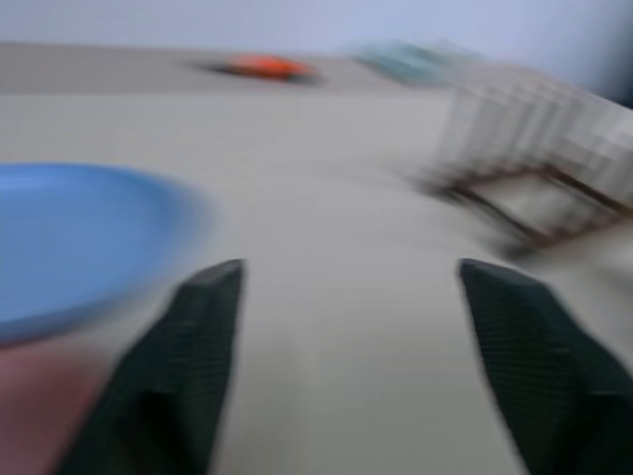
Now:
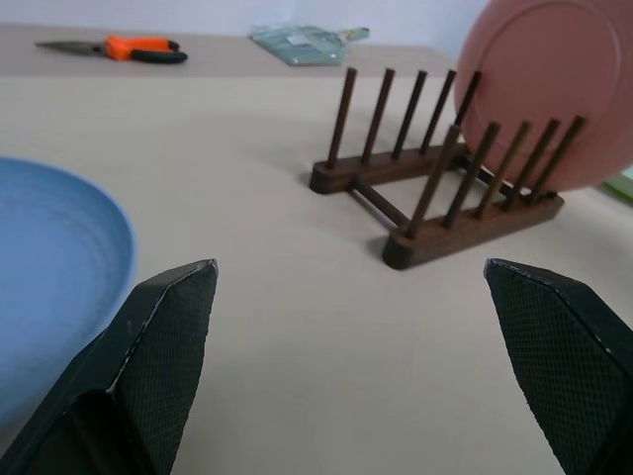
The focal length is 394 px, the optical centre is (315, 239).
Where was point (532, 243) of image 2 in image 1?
out of view
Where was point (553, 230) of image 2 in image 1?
out of view
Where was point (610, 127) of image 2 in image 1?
out of view
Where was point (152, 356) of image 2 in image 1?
on the gripper
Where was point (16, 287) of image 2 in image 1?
[277, 253]
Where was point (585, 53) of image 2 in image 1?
out of view
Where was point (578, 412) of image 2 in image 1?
on the gripper
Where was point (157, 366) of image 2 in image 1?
on the gripper
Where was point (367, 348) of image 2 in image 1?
hidden
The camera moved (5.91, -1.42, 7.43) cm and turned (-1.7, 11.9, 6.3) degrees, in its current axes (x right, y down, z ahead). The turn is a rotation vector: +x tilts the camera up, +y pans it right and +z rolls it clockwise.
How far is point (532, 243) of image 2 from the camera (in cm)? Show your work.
Same point in image 1: out of view, so can't triangulate
Depth by eye ≈ 31.6 cm
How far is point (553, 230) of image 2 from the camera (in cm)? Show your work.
Same point in image 1: out of view, so can't triangulate
Depth by eye ≈ 34.2 cm
